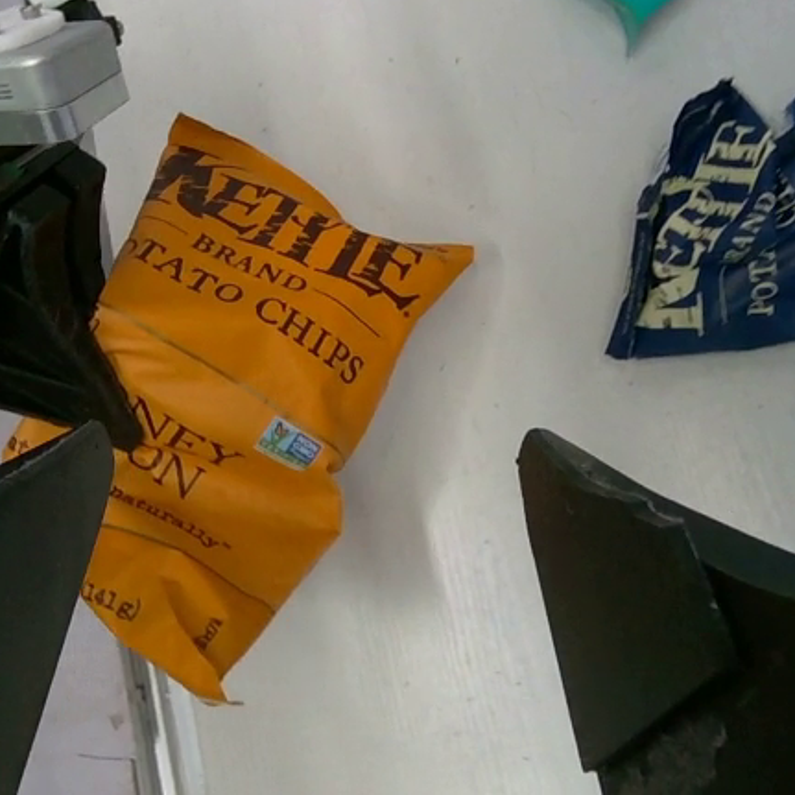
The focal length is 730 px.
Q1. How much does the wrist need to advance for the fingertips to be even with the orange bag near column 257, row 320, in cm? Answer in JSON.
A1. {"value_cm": 12.5}

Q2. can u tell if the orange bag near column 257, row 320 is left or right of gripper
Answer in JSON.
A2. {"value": "left"}

